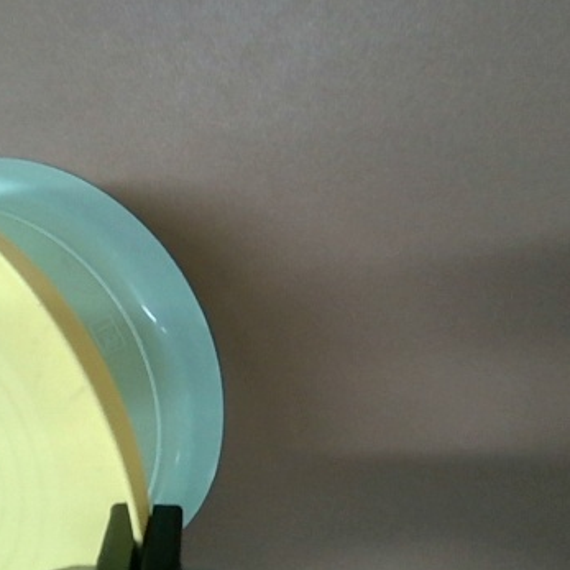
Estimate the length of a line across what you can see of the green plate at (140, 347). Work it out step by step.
Actual size ≈ 13.8 cm
Edges: (4, 158), (219, 459)
Size in the image = √((219 − 4)² + (459 − 158)²) = 370 px
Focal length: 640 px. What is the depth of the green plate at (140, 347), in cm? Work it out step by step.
Distance from the camera = focal length × actual size / size in the image = 640 × 13.8 / 370 = 23.9 cm
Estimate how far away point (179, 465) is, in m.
0.226
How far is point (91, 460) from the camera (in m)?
0.163
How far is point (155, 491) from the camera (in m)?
0.224
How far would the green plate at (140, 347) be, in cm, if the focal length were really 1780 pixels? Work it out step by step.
Distance from the camera = focal length × actual size / size in the image = 1780 × 13.8 / 370 = 66.4 cm
